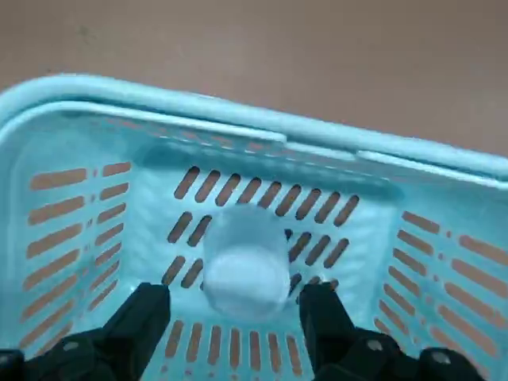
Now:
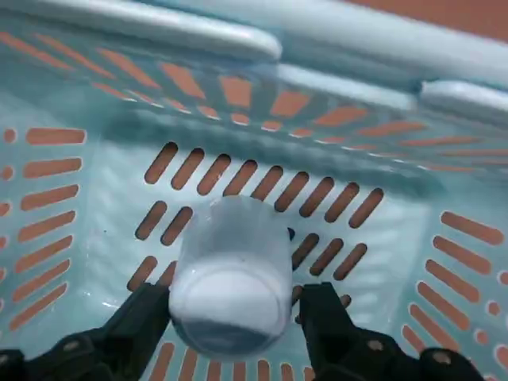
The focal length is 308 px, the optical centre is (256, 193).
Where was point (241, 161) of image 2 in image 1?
[249, 179]
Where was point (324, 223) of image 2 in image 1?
[314, 224]
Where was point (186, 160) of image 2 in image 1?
[206, 180]
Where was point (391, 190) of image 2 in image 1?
[364, 196]
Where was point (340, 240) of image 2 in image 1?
[328, 236]
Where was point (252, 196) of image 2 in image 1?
[258, 205]
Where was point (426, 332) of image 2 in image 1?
[395, 303]
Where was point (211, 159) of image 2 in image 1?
[225, 178]
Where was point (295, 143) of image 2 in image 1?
[290, 163]
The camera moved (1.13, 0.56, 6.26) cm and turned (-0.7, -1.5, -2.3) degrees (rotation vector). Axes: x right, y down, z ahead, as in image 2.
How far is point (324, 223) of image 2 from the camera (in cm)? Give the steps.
Same point in image 1: (314, 224)
Lens distortion: small
Corrected for the turn = (314, 224) rotated by (0.7, 1.5, 2.3) degrees = (321, 223)
Parallax in x = 321 - 324 = -3 px, too small to triangulate
Estimated depth ≈ 22.0 cm
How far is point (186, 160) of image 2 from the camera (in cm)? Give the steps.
Same point in image 1: (206, 180)
Lens distortion: small
Corrected for the turn = (206, 180) rotated by (0.7, 1.5, 2.3) degrees = (215, 174)
Parallax in x = 215 - 186 = 29 px
Pixels from centre = 215 - 256 = -41 px
Depth = (focal length × move right - pixels from centre × move ahead) / parallax = (308 × 1.13 - (-41) × 6.26) / 29 = (348.04 - (-256.66)) / 29 = 604.7 / 29 = 20.9 cm
